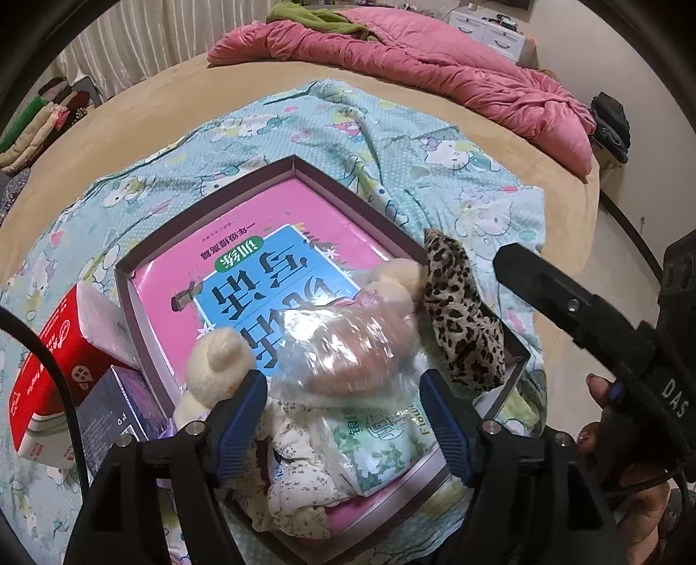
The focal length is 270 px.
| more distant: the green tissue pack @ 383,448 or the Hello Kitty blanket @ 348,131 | The Hello Kitty blanket |
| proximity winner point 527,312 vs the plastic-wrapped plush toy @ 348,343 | The plastic-wrapped plush toy @ 348,343 |
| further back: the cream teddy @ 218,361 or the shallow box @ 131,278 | The shallow box |
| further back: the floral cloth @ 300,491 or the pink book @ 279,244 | The pink book |
